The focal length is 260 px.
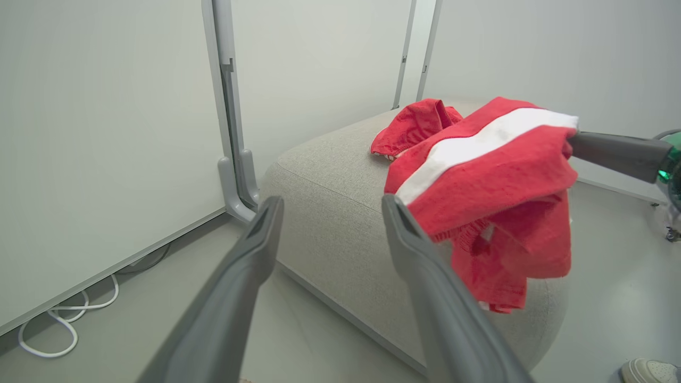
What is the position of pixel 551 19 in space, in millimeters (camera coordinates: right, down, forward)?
(877, -679, 1020)

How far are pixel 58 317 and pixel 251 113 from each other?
2.248 ft

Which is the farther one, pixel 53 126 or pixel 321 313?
pixel 321 313

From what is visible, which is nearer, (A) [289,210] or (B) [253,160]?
(A) [289,210]

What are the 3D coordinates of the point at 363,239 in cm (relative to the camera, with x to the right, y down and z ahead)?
(3.8, 9.0, 41.2)

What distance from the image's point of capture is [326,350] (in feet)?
1.790

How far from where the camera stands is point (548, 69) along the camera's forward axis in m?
1.093

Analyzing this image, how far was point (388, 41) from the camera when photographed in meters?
1.265

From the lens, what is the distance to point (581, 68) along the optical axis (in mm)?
1026

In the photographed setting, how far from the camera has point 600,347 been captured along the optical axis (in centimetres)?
57.7

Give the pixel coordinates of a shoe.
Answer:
[652, 370]

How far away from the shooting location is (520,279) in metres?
0.213

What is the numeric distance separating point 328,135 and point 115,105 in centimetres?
45.1

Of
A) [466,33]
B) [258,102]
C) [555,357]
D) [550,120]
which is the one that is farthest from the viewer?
[466,33]

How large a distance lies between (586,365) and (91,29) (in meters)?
1.214

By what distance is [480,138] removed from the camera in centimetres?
18.0

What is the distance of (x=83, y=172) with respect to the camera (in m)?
0.496

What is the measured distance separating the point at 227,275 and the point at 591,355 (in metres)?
0.873
